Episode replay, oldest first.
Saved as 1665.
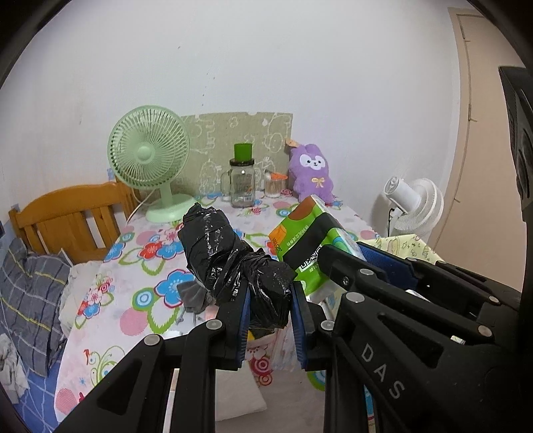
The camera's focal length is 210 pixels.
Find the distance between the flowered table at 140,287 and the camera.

Maybe 322 mm.

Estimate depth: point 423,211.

Its depth is about 641 mm.

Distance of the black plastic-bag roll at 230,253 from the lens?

About 132 mm.

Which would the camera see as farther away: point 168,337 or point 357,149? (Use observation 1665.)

That's point 357,149.

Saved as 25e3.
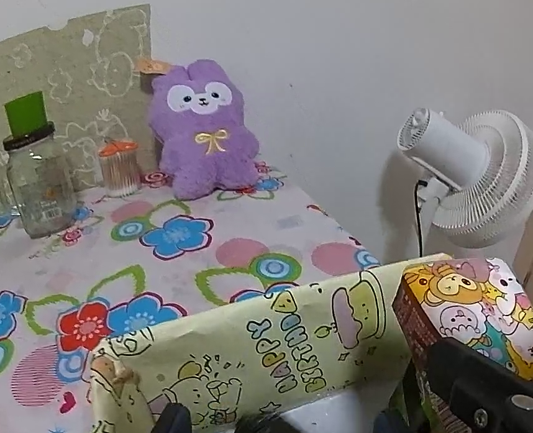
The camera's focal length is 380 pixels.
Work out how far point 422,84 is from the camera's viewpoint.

It's about 732 mm away.

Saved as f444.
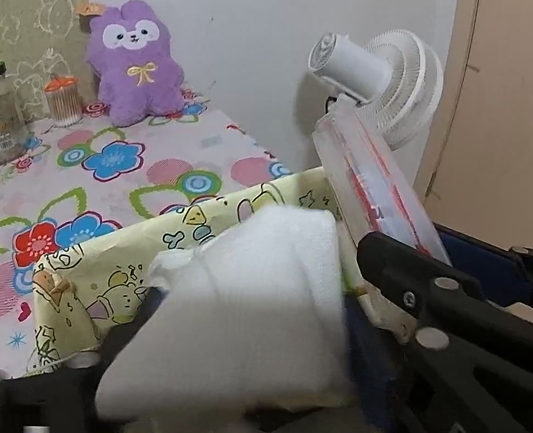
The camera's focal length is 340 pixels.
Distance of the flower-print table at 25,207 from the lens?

Roughly 315 mm from the viewpoint.

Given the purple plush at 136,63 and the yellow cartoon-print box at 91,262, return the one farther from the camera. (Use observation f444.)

The farther one is the purple plush.

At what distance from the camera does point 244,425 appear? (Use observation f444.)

It's roughly 170 mm from the lens.

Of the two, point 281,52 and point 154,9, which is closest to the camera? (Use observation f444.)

Point 154,9 is nearer.

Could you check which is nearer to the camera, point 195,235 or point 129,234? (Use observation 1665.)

It's point 195,235.

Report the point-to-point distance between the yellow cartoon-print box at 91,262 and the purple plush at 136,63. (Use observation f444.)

It comes to 386 mm.

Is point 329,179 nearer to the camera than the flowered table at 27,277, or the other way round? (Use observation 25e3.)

Closer: the flowered table at 27,277

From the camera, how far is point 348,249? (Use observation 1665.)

The camera is 119 mm from point 348,249.

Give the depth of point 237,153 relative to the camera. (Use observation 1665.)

The depth is 533 mm.

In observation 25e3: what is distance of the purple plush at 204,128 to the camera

Its depth is about 496 mm.

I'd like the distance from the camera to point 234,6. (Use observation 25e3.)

Around 551 mm.

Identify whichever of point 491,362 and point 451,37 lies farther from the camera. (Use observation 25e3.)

It would be point 451,37.

